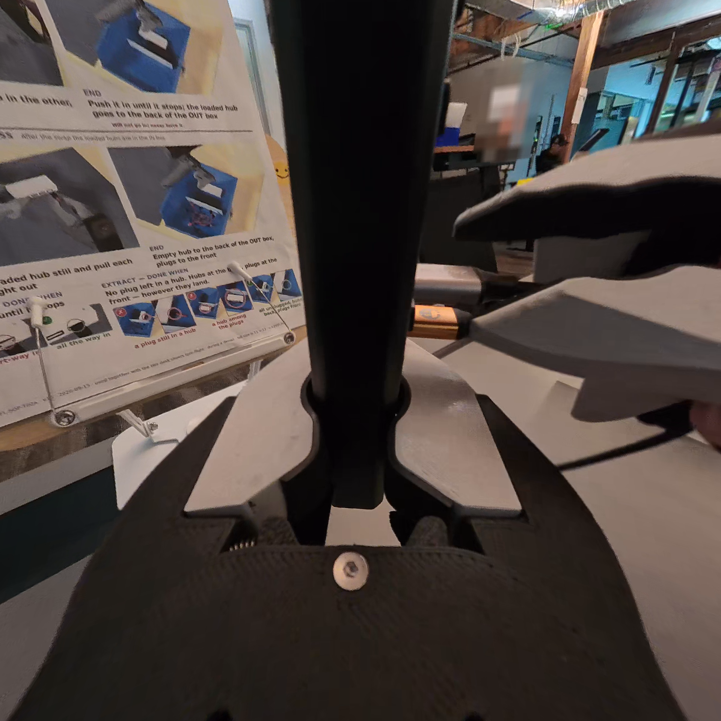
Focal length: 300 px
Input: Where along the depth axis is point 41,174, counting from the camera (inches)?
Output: 9.0
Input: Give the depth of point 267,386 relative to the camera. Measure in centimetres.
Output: 9.7
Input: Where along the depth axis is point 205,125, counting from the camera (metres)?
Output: 0.283
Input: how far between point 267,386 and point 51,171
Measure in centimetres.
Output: 29.0
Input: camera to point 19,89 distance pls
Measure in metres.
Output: 0.218
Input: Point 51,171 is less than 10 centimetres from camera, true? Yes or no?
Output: No.
